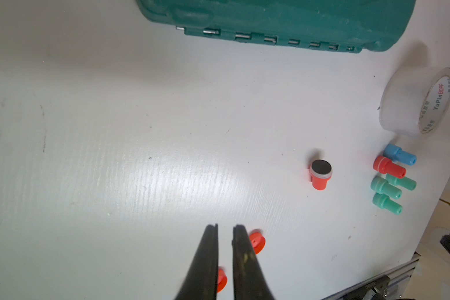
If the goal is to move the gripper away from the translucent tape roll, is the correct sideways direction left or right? left
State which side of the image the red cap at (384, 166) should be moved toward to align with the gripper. left
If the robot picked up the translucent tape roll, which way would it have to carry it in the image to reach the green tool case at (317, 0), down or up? up
